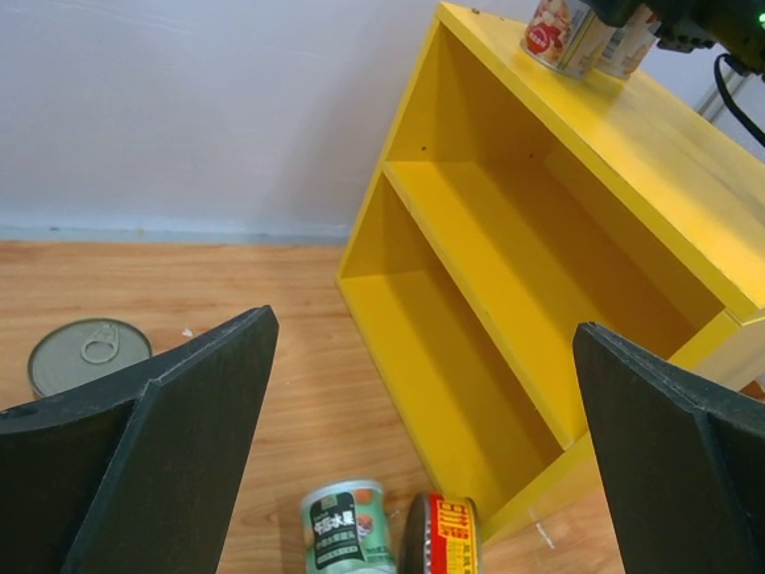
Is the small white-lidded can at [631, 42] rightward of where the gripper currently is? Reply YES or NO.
YES
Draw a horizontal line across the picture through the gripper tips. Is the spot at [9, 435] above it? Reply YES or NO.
NO
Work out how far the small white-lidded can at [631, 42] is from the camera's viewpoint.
45.5 cm
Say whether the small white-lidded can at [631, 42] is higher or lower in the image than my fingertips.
higher
